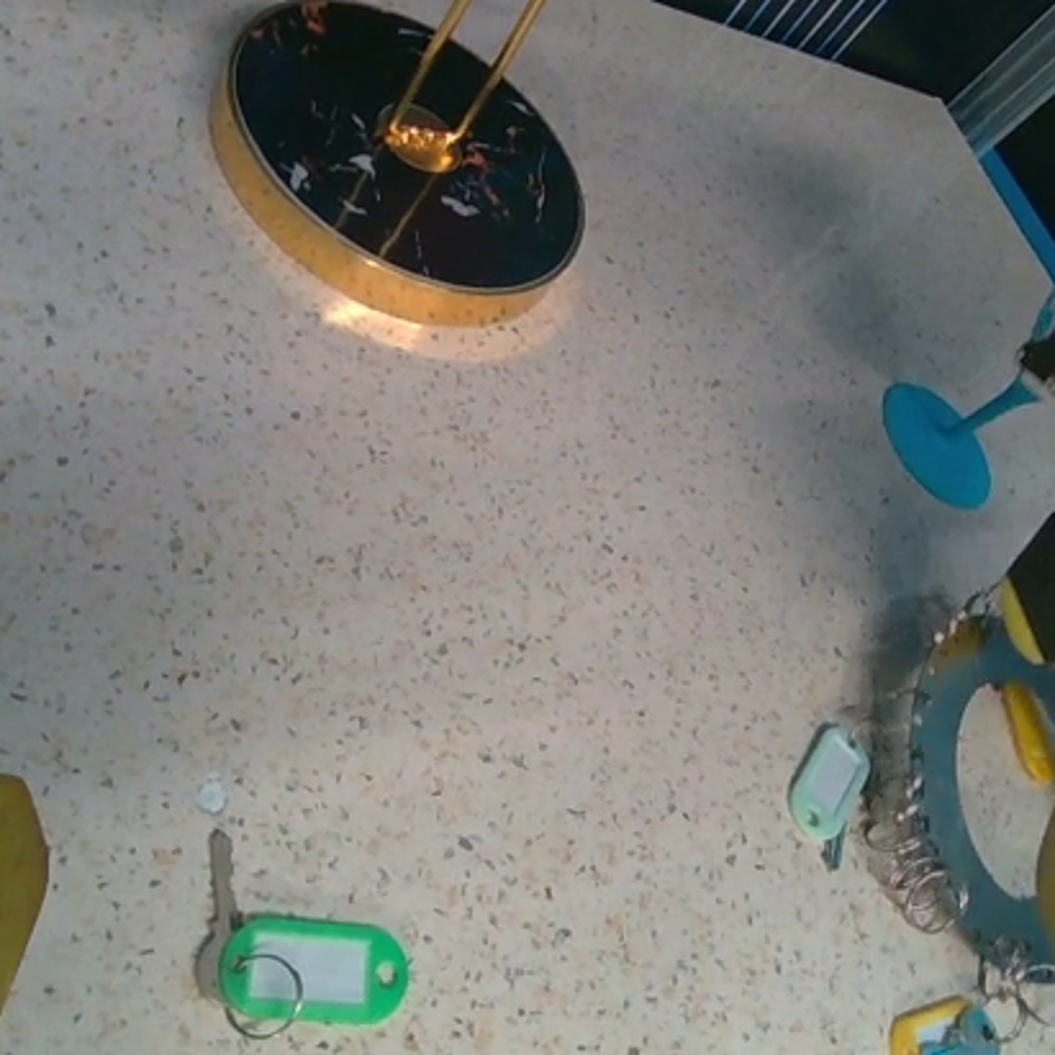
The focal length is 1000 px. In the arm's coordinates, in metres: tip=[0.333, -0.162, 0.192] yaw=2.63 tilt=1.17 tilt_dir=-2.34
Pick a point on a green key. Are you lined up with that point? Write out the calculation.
Green key: at (311, 971)
Where the gripper would land if it went straight down: (118, 1035)
Error right in the image ≈ 0.042 m
Error up in the image ≈ 0.017 m
Image right, in the arm's axes = (cos(yaw), sin(yaw)) = (cos(2.63), sin(2.63)) = (-0.872, 0.490)
Image up, in the arm's axes = (-sin(yaw), cos(yaw)) = (-0.490, -0.872)
Move = error right × image right + error up × image up = 0.042 × (-0.872, 0.490) + 0.017 × (-0.490, -0.872) = (-0.045, 0.006) m
Target = tip + move = (0.333, -0.162) + (-0.045, 0.006) = (0.288, -0.156) m
Distance to move = √((-0.045)² + 0.006²) = 0.045 m
Lined up (within 0.02 m)? 0.045 ≥ 0.02, so no
